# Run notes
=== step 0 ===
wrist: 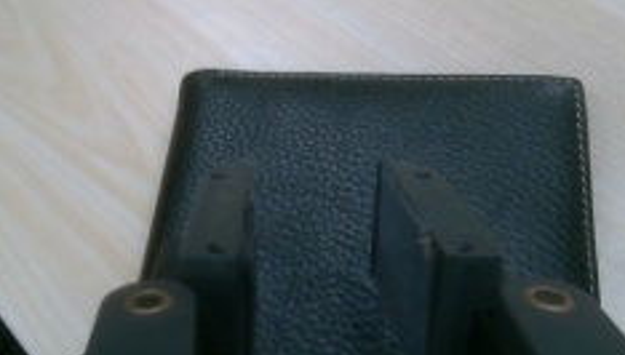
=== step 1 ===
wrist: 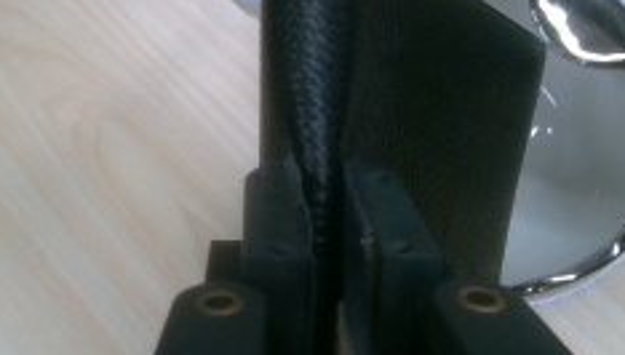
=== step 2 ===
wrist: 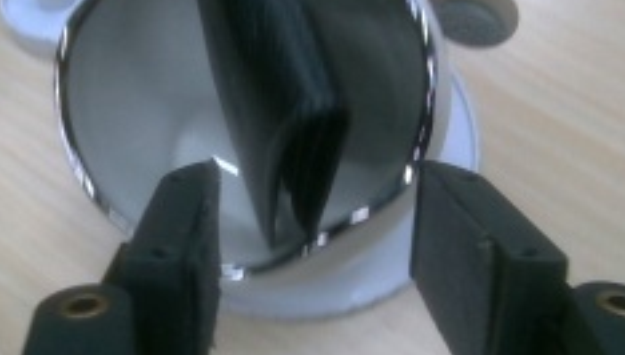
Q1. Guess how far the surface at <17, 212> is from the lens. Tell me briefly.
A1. 25 cm from the camera.

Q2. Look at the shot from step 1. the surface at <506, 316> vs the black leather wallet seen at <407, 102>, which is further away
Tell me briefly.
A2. The farther one is the black leather wallet seen at <407, 102>.

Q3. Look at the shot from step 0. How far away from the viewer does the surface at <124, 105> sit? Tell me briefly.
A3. Roughly 19 cm from the viewpoint.

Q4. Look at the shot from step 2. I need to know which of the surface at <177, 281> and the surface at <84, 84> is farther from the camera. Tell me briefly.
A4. Probably the surface at <84, 84>.

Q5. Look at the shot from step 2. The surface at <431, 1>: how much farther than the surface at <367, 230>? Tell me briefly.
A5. The surface at <431, 1> is farther by 14 cm.

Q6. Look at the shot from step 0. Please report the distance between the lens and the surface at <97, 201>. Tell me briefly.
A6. 18 cm, roughly.

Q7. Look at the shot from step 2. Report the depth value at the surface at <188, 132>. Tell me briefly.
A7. Approximately 24 cm.

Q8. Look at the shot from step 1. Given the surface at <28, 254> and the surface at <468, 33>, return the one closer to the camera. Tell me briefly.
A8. The surface at <468, 33> is nearer the lens.

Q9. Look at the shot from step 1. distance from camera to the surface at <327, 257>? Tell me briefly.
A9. It's about 10 cm away.

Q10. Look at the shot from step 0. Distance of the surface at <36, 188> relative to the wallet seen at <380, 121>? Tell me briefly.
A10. It's about 11 cm.

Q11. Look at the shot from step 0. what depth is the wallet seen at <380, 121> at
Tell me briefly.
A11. Its depth is about 16 cm.

